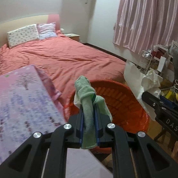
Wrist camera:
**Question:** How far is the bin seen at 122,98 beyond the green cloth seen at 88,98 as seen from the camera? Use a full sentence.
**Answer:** Compared with the green cloth seen at 88,98, the bin seen at 122,98 is farther from the lens by 27.9cm.

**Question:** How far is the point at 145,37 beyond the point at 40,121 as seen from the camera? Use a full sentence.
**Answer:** Compared with the point at 40,121, the point at 145,37 is farther from the lens by 142.6cm.

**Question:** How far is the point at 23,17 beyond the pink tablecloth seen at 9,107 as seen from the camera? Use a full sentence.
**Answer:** Compared with the pink tablecloth seen at 9,107, the point at 23,17 is farther from the lens by 105.2cm.

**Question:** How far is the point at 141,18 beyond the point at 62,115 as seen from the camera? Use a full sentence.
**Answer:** Compared with the point at 62,115, the point at 141,18 is farther from the lens by 125.1cm.

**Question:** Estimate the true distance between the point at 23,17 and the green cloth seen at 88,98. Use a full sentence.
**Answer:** The 3D distance between the point at 23,17 and the green cloth seen at 88,98 comes to 228.1cm.

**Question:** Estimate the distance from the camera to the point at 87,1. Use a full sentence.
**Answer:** The point at 87,1 is at a depth of 201.2cm.

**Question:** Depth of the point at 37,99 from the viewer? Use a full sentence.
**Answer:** The point at 37,99 has a depth from the camera of 26.2cm.

